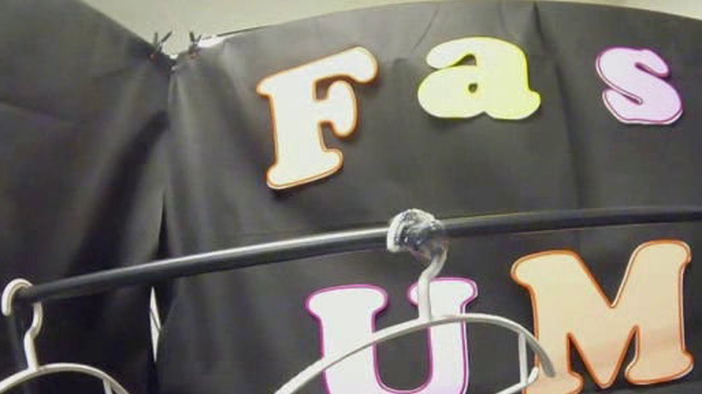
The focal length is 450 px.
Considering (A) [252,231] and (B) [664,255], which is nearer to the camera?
(B) [664,255]

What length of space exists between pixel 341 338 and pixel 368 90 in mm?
416

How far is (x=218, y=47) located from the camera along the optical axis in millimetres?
725

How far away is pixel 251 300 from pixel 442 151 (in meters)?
0.36

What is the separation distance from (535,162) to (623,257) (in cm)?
19.6

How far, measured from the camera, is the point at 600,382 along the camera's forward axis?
429 mm

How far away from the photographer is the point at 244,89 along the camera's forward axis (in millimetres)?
687

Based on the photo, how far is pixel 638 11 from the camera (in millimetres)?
561

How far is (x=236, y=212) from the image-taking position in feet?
2.07

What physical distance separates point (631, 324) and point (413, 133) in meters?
0.42

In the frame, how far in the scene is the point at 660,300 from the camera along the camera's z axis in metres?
0.43

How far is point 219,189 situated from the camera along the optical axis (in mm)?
645

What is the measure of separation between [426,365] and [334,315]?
15.0cm

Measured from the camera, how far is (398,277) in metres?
0.58

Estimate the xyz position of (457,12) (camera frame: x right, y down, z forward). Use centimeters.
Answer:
(16.5, -38.7, 70.9)

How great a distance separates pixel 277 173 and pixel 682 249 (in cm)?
56.5

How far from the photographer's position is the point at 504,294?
1.758 ft

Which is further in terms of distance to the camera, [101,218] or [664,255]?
[101,218]

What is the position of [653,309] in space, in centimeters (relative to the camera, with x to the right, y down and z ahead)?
(37.6, 13.9, 43.4)

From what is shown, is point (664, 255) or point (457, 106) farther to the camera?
point (457, 106)

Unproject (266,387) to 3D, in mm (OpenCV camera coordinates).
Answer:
(-128, 292, 550)
